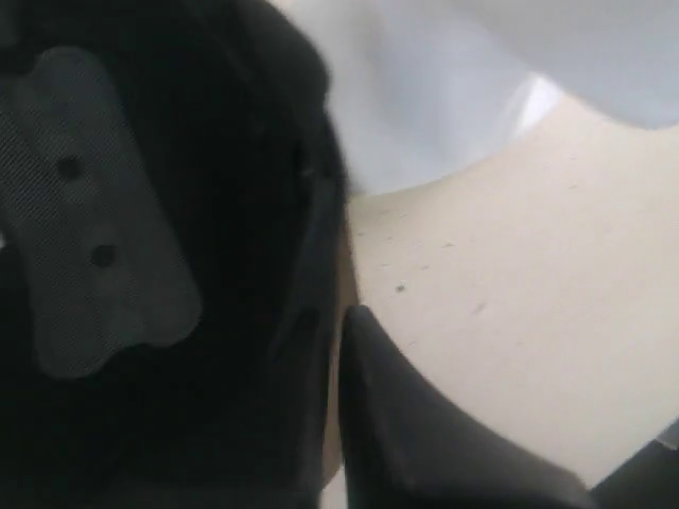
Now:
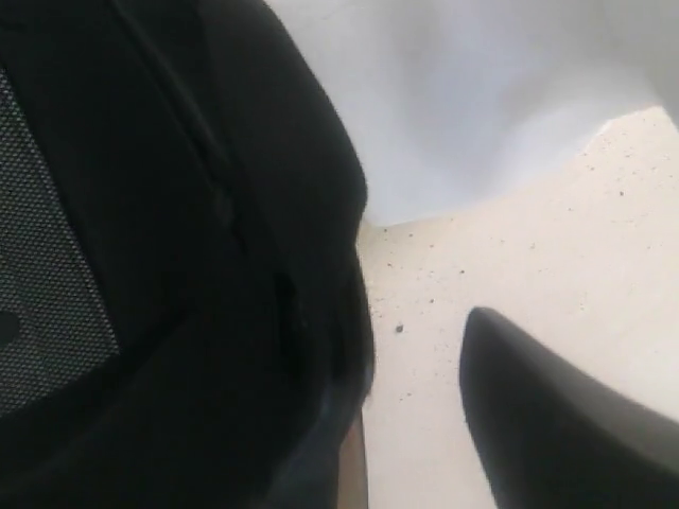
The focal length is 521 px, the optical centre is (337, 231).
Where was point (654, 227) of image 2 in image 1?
[606, 215]
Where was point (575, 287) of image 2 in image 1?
[544, 260]
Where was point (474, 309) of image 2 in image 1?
[460, 273]
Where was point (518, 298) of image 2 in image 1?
[496, 267]
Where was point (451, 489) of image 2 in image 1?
hidden
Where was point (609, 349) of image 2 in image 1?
[579, 312]
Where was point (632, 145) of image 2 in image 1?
[580, 153]
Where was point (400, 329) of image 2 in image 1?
[400, 288]
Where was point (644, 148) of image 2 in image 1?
[590, 156]
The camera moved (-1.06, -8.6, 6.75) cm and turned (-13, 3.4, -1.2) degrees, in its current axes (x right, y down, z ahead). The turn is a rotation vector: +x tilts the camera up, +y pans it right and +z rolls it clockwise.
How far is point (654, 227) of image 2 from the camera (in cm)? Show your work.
In image 1: (606, 215)
Lens distortion: small
Without the rotation = (606, 215) rotated by (13, -3.4, 1.2) degrees = (577, 101)
Disparity in y = 101 - 227 = -126 px
Pixels from centre = 101 - 231 = -130 px
Depth = (focal length · move down - pixels from centre · move ahead) / disparity = (521 · (-8.6) - (-130) · 6.75) / (-126) = (-4480.6 - (-877.5)) / (-126) = -3603.1 / (-126) = 28.6 cm
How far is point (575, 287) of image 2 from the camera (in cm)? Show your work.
In image 1: (544, 260)
Lens distortion: small
Without the rotation = (544, 260) rotated by (13, -3.4, 1.2) degrees = (512, 146)
Disparity in y = 146 - 287 = -141 px
Pixels from centre = 146 - 231 = -85 px
Depth = (focal length · move down - pixels from centre · move ahead) / disparity = (521 · (-8.6) - (-85) · 6.75) / (-141) = (-4480.6 - (-573.75)) / (-141) = -3906.85 / (-141) = 27.7 cm
